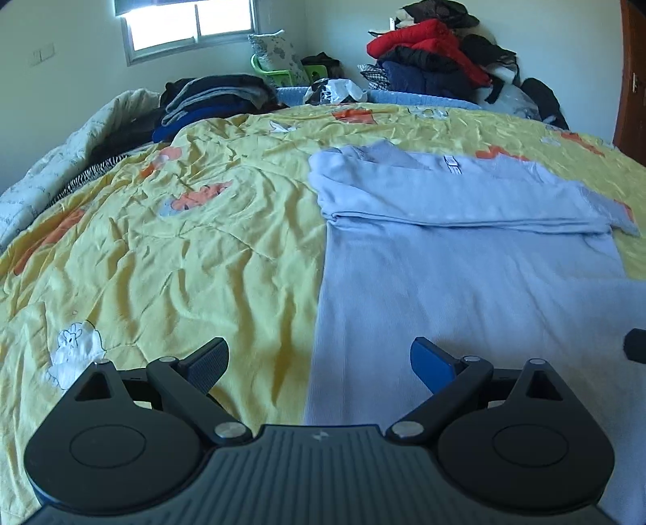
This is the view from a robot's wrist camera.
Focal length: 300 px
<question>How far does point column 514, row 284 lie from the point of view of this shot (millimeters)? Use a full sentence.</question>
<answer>Point column 514, row 284 is at a depth of 185 millimeters.</answer>
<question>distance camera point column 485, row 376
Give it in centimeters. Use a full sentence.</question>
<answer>Relative to the camera, point column 485, row 376 sits at a depth of 8.0 centimeters.</answer>
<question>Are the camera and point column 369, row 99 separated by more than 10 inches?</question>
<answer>yes</answer>
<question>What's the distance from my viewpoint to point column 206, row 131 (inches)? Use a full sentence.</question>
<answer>The distance from the camera to point column 206, row 131 is 19.8 inches.</answer>
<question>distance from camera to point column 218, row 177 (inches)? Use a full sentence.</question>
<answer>From the viewpoint of this photo, point column 218, row 177 is 14.5 inches away.</answer>
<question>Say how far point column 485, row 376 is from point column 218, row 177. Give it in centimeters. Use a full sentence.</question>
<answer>Between point column 485, row 376 and point column 218, row 177, the distance is 37.5 centimeters.</answer>
